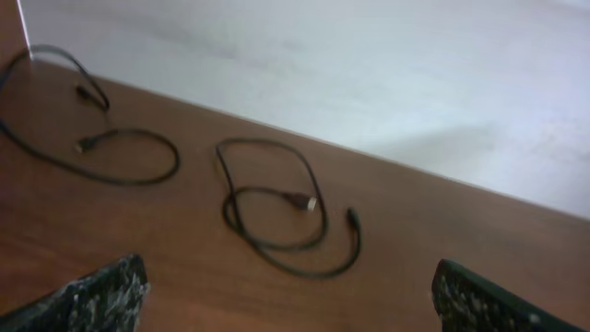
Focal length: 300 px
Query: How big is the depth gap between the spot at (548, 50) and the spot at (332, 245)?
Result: 12.8 cm
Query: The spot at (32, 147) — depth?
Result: 39.8 cm
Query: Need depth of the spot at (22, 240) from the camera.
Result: 28.8 cm
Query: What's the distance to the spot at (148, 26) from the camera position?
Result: 57.3 cm
